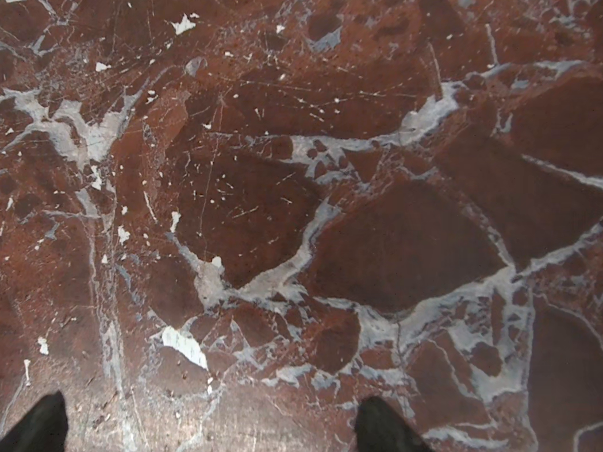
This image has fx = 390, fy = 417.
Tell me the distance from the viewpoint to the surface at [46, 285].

Its depth is about 0.181 meters.

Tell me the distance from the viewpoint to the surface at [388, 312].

Its depth is about 0.204 meters.

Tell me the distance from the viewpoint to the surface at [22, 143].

Its depth is about 0.181 meters.

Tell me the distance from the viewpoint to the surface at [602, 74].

Its depth is about 0.221 meters.

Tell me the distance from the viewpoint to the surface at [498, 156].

Its depth is about 0.213 meters.

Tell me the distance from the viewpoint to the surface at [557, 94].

Its depth is about 0.218 meters.

